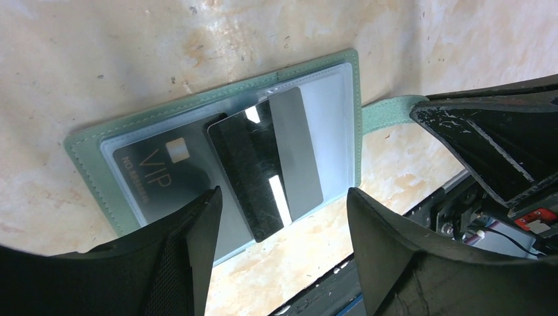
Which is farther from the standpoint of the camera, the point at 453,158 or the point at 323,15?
the point at 453,158

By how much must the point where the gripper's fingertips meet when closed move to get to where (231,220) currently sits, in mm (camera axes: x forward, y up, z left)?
(15, -17, 30)

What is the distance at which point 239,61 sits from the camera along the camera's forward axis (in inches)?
5.59

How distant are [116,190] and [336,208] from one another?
154 millimetres

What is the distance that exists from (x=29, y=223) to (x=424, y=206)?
31.3 centimetres

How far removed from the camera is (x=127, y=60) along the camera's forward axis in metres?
0.12

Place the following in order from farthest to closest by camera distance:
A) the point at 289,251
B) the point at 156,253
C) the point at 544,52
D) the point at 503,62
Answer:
1. the point at 544,52
2. the point at 503,62
3. the point at 289,251
4. the point at 156,253

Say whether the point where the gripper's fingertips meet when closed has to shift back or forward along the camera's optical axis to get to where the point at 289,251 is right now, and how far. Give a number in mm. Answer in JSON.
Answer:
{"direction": "forward", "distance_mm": 67}

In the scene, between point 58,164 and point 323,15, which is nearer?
point 58,164

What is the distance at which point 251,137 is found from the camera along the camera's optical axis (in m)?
0.15

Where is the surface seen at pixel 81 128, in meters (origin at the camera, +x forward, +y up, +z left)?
(0.118, 0.012, 0.085)

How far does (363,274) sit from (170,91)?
0.384 ft

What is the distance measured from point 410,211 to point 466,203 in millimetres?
86

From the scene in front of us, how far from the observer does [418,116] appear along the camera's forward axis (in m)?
0.19

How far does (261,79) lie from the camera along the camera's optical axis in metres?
0.15

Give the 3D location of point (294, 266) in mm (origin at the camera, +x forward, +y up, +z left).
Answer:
(226, -86, -9)

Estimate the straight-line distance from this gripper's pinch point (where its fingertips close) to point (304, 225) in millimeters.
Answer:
72

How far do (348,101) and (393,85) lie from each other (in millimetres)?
46

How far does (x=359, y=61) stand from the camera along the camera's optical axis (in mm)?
181

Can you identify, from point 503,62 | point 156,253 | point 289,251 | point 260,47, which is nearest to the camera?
point 156,253

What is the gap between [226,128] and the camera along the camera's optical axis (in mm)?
140

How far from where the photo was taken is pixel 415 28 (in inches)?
7.69

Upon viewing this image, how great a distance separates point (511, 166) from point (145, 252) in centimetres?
19.0

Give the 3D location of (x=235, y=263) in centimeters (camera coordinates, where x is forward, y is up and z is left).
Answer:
(19.3, -7.2, 3.2)

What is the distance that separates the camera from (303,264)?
232mm

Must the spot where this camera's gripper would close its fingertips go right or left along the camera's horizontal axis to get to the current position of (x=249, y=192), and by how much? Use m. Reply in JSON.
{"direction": "left", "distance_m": 0.019}

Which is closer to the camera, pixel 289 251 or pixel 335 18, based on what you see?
pixel 335 18
